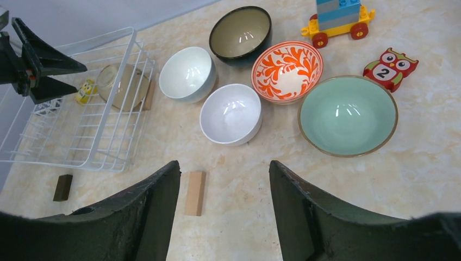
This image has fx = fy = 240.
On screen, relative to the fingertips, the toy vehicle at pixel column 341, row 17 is higher.
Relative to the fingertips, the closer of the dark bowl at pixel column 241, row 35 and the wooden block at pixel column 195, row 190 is the wooden block.
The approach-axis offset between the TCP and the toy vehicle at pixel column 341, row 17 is 0.315 meters.
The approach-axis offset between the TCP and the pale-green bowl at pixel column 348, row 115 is 0.163 meters.
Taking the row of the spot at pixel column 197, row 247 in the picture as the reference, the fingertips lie above it.
